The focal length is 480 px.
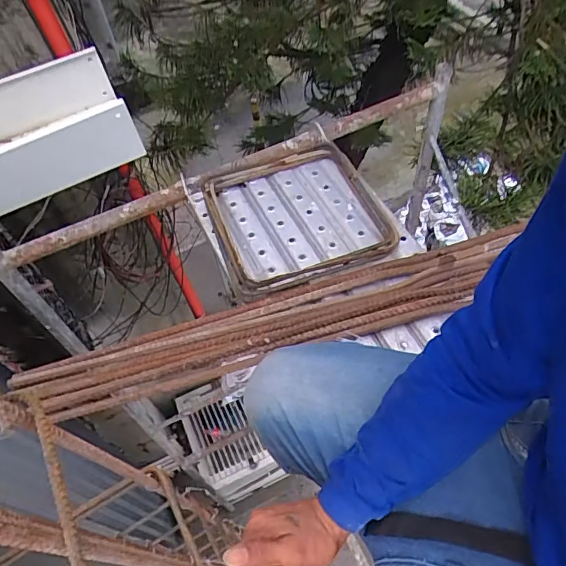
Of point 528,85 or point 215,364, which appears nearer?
point 215,364

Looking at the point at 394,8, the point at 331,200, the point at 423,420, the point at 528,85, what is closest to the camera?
the point at 423,420

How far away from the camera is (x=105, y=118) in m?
1.093

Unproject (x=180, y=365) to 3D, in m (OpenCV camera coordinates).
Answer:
(-0.180, 0.145, 0.851)

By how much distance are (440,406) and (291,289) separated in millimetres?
523

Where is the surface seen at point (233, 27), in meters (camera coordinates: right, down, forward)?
(-0.220, -1.133, 2.147)

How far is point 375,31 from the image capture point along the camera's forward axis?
244.4 centimetres

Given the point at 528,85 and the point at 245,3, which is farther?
the point at 245,3

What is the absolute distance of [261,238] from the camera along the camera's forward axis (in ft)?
3.367

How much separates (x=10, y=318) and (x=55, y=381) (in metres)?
1.283

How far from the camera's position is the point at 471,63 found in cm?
176.2

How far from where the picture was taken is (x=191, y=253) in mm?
2813

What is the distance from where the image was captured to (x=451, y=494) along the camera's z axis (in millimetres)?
465

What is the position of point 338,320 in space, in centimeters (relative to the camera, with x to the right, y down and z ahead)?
(10.1, 6.7, 87.6)

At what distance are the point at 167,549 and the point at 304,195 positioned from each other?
0.910m

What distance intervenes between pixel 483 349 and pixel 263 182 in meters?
0.793

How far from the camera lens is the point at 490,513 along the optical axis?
446mm

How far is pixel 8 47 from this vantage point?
5.087 feet

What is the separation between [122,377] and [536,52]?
132.0 centimetres

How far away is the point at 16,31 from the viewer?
1.520m

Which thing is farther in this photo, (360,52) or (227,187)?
(360,52)

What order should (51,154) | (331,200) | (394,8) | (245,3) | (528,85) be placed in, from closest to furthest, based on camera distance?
(331,200), (51,154), (528,85), (394,8), (245,3)
